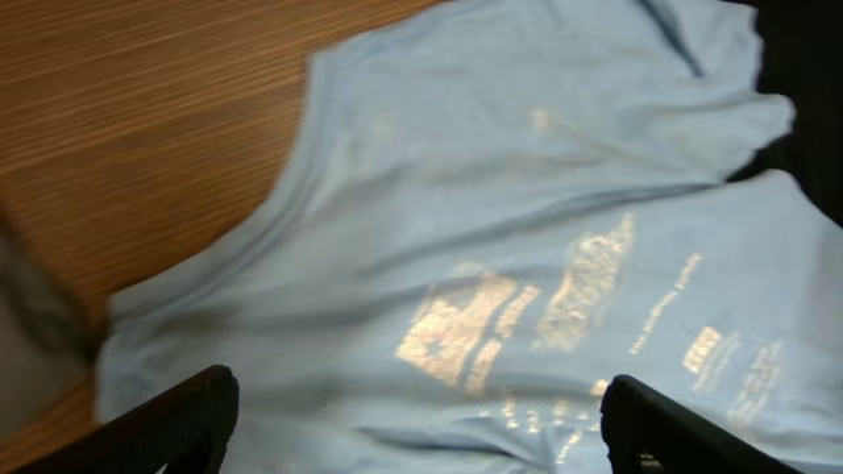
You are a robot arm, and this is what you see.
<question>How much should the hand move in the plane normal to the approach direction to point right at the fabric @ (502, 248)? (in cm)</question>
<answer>right by 5.8 cm, down by 7.1 cm</answer>
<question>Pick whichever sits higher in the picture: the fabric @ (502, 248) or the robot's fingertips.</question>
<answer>the fabric @ (502, 248)</answer>
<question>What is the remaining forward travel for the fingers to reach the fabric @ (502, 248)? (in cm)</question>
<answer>about 20.6 cm</answer>
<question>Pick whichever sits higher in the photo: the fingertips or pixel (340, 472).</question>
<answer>the fingertips</answer>
